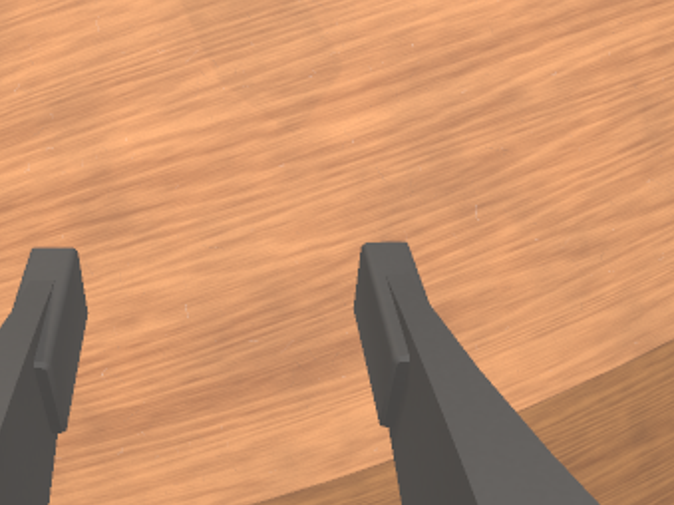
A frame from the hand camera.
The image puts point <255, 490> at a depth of 14.0 in.
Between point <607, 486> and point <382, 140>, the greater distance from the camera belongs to point <607, 486>.
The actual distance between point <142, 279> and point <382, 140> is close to 5.4 in.
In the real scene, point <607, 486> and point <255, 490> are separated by 40.0 in, point to point.
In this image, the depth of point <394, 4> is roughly 13.9 in.
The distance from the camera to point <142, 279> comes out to 13.6 in.
